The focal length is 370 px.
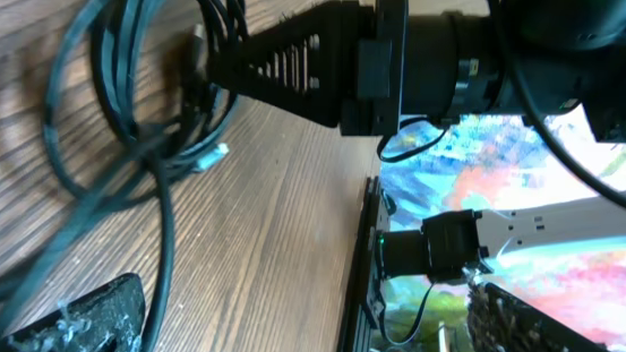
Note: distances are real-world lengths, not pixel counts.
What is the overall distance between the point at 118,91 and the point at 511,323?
184 mm

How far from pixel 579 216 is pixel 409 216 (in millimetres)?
862

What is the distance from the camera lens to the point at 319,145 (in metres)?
0.45

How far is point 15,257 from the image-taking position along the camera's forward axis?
136 millimetres

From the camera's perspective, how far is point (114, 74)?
0.18 meters

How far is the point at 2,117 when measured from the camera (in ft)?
0.45

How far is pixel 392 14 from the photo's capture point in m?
0.16

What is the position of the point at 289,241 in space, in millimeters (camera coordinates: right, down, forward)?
(-22, 60, 342)

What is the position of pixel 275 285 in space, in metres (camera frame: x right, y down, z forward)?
(-0.031, 0.092, 0.310)

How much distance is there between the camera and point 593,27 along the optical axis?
0.511 ft

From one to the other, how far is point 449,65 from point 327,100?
65 millimetres

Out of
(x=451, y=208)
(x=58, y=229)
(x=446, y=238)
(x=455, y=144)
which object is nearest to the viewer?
(x=58, y=229)

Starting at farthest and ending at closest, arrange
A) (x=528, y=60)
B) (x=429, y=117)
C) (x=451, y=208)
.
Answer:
(x=451, y=208) > (x=429, y=117) > (x=528, y=60)

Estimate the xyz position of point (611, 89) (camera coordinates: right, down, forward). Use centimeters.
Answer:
(15.5, -4.5, 18.9)

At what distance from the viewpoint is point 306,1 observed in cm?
46.9

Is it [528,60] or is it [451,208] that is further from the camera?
[451,208]

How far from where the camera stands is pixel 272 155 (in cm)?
33.3

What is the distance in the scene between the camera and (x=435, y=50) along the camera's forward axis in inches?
7.33

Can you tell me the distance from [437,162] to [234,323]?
3.140 ft

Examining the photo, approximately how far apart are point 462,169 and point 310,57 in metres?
1.01

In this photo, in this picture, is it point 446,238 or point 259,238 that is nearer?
point 259,238

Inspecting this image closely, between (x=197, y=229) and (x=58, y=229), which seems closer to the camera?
(x=58, y=229)

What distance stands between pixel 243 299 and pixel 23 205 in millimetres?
159
